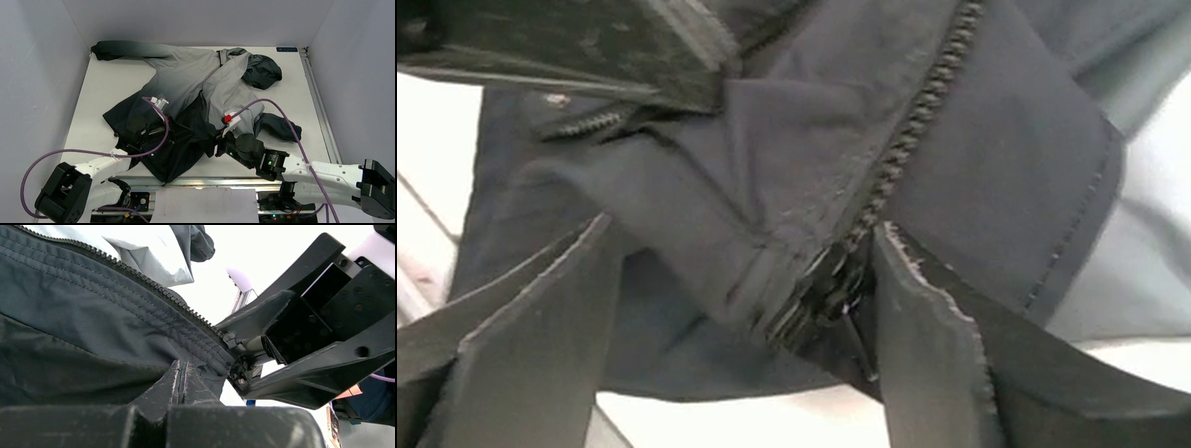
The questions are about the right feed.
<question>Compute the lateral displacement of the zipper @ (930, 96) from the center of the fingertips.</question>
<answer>The side offset from the fingertips to the zipper @ (930, 96) works out to 0.040 metres right.</answer>
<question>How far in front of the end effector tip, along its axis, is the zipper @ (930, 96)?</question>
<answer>Ignoring sideways offset, the zipper @ (930, 96) is ahead of the fingertips along the approach axis by 0.034 metres.</answer>
